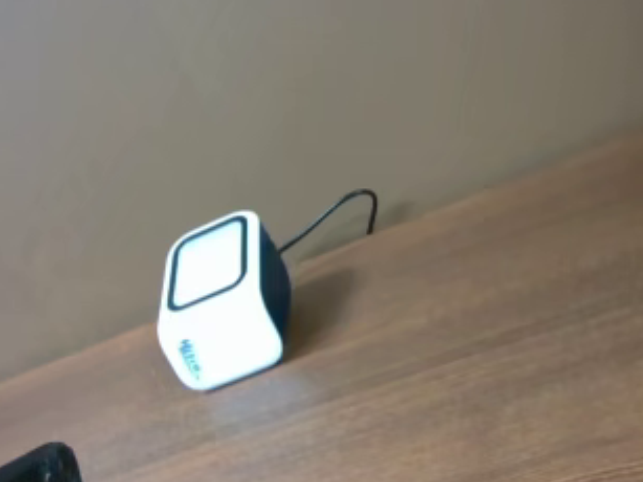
1. Distance of the white barcode scanner at pixel column 229, row 283 from the lens?
[A] 14.9 cm
[B] 51.1 cm
[C] 94.8 cm
[D] 27.6 cm
[B]
2. Looking at the picture, what's the actual width of the white barcode scanner at pixel column 229, row 283?
[A] 10.8 cm
[B] 21.5 cm
[A]
